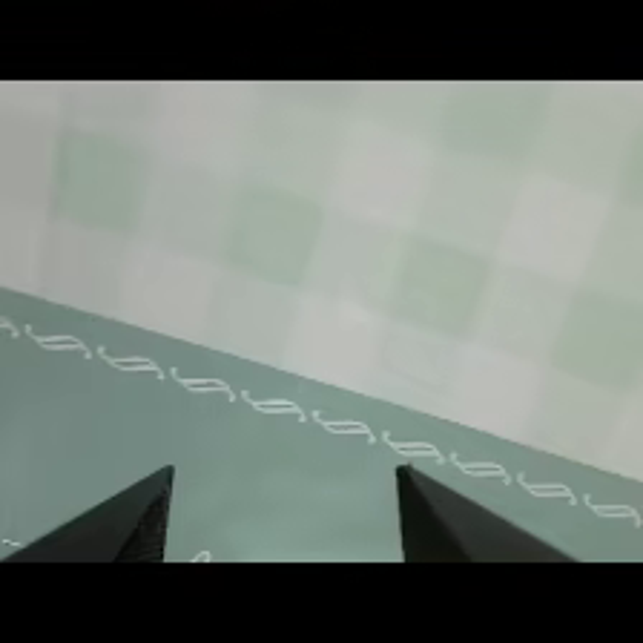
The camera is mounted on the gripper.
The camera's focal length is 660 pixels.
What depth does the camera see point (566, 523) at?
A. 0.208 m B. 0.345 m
B.
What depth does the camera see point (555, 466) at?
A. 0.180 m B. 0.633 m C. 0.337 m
C.
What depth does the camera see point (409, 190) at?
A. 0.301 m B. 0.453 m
A.
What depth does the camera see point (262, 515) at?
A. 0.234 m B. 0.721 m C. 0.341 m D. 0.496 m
C.
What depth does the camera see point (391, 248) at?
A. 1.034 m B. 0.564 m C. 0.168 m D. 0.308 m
D.
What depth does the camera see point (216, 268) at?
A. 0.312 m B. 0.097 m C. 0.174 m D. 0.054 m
A.
